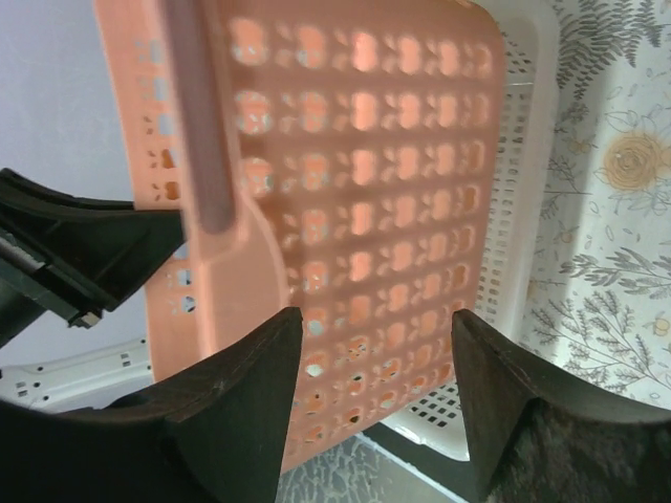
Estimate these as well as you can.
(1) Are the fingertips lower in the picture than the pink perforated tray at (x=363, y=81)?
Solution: yes
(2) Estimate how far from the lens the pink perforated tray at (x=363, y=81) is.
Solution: around 172mm
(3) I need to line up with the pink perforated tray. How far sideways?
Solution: left by 5mm
